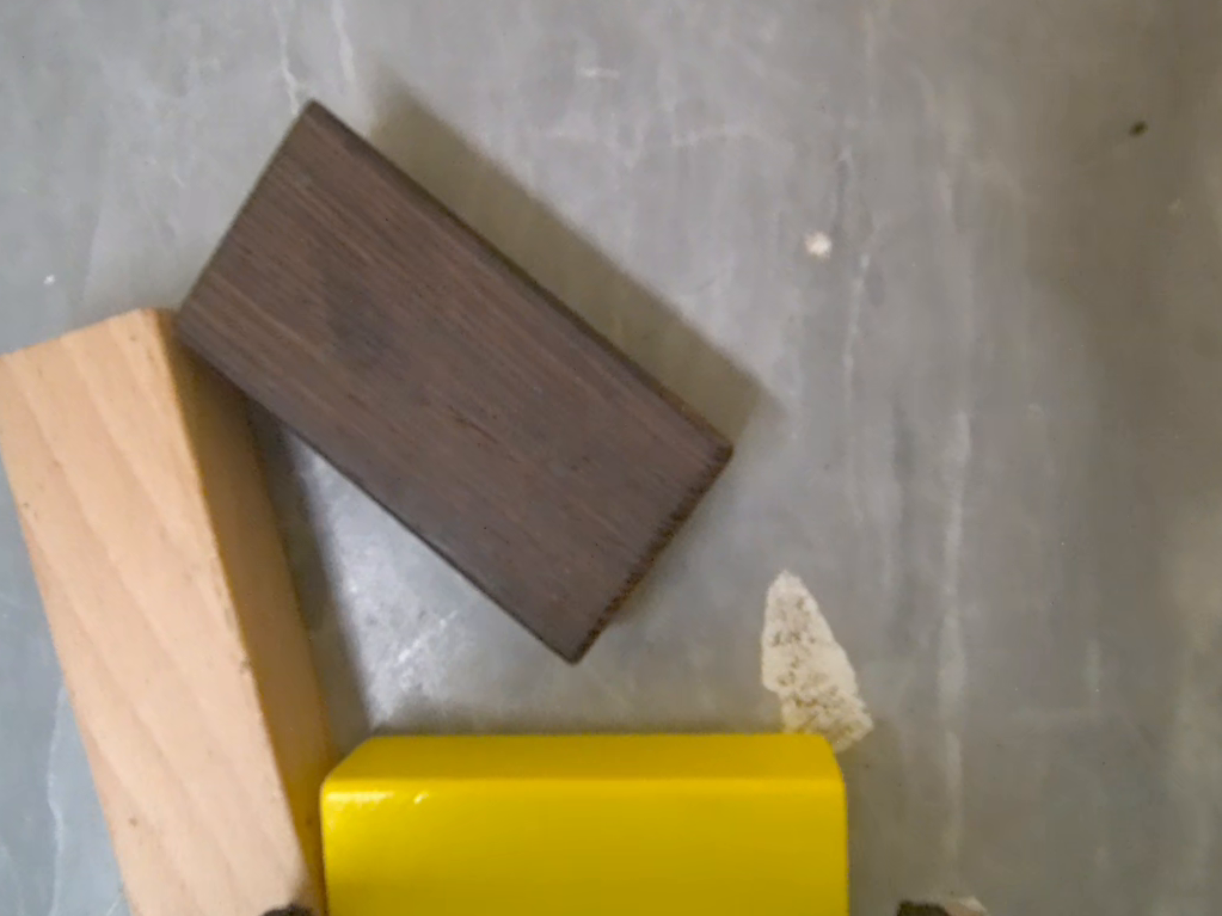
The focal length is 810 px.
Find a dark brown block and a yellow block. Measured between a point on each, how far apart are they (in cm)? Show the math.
Dark brown block: pixel (542, 463), depth ~ 8.7 cm
Yellow block: pixel (566, 886), depth ~ 9.0 cm
Difference across the image ~ 4.4 cm
Depth difference = 9.0 - 8.7 = 0.3 cm
Distance = sqrt(difference across the image**2 + depth difference**2) = sqrt(4.4**2 + 0.3**2) = 4.4 cm
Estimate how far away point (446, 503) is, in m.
0.088
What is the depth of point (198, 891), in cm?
9.7
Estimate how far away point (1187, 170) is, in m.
0.090
